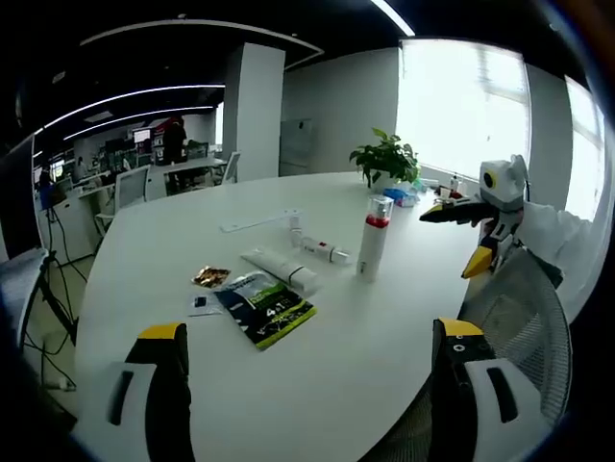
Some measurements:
Give me the direct distance from the spot at pixel (388, 346) to the spot at pixel (435, 236). Measure in mm.
Answer: 509
Given the spot at pixel (241, 162) and the spot at pixel (388, 346), return the one farther from the camera.
Answer: spot at pixel (241, 162)
How far does the camera sit from the spot at pixel (196, 307), in mm?
Answer: 293
What's the range from the camera to the spot at pixel (280, 69), in mm?
Answer: 2454
By how much does the camera's distance to the spot at pixel (435, 236) exceed its distance to the spot at pixel (216, 372), in mm?
Answer: 422
